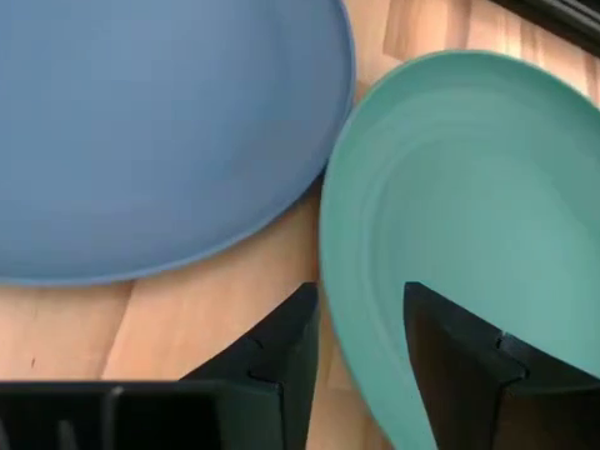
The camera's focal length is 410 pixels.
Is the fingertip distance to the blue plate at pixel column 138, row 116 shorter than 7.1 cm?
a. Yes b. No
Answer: b. No
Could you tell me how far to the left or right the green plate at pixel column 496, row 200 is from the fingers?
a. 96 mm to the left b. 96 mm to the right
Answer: b. 96 mm to the right
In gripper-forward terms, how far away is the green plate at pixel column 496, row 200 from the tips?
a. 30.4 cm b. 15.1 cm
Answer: b. 15.1 cm
